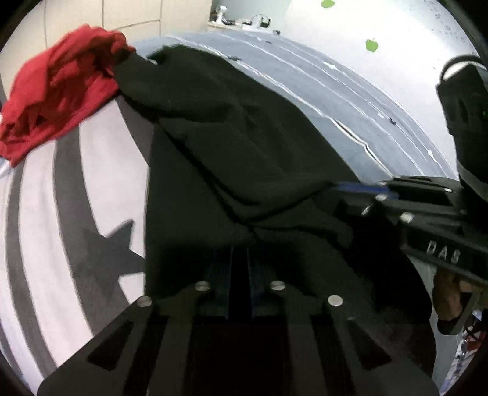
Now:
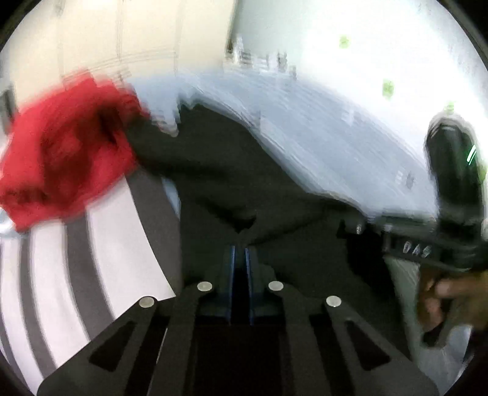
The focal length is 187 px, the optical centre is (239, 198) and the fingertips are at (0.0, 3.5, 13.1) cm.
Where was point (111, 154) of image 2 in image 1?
[103, 83]
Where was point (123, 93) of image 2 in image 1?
[115, 33]
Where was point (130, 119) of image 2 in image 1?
[120, 53]
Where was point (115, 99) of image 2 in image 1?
[108, 37]
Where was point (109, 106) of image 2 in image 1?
[104, 43]
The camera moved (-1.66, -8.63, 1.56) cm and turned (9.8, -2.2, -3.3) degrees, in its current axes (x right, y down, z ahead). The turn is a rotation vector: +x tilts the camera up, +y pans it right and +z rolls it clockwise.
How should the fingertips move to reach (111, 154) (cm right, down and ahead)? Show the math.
In image 1: (103, 83)
Lens distortion: too large to triangulate
Estimated depth ≈ 18.8 cm
Right of the camera ≈ -15.9 cm
Down from the camera ≈ -5.5 cm
Offset = (right, down, depth) − fingertips = (-15.9, -5.5, 18.8) − (0.0, 3.5, 13.1) = (-15.9, -9.0, 5.7) cm
Is that point where the fingertips would close? no
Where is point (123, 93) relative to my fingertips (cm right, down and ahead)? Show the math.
In image 1: (115, 33)
Lens distortion: too large to triangulate
Estimated depth ≈ 17.5 cm
Right of the camera ≈ -14.8 cm
Down from the camera ≈ -13.2 cm
Offset = (right, down, depth) − fingertips = (-14.8, -13.2, 17.5) − (0.0, 3.5, 13.1) = (-14.8, -16.7, 4.4) cm
Is that point where the fingertips would close? no
